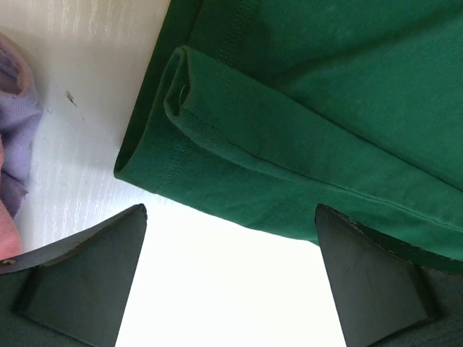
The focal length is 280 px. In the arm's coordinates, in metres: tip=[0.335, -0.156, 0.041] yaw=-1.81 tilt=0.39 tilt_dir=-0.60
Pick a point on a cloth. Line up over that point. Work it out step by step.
Cloth: at (22, 112)
Where the gripper would land: (225, 205)
Error right in the image ≈ -0.089 m
Error up in the image ≈ 0.054 m
Image right, in the arm's axes = (cos(yaw), sin(yaw)) = (cos(-1.81), sin(-1.81)) = (-0.237, -0.972)
Image up, in the arm's axes = (-sin(yaw), cos(yaw)) = (0.972, -0.237)
Move = error right * image right + error up * image up = -0.089 * (-0.237, -0.972) + 0.054 * (0.972, -0.237) = (0.074, 0.074) m
Goal = tip + move = (0.335, -0.156) + (0.074, 0.074) = (0.409, -0.082) m
Length of the move = sqrt(0.074^2 + 0.074^2) = 0.105 m
Already lined up (within 0.02 m)? 0.105 >= 0.02, so no
